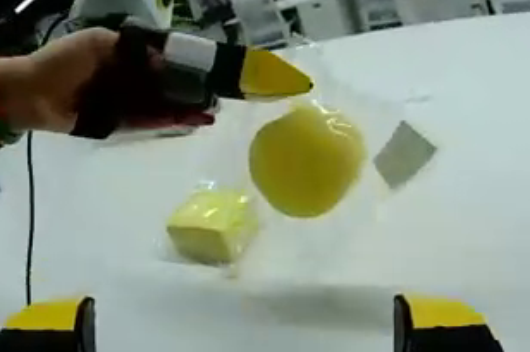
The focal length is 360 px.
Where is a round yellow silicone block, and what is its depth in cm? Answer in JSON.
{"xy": [305, 162], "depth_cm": 23.2}
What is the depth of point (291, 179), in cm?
23.7
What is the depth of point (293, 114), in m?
0.241
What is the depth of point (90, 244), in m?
0.479
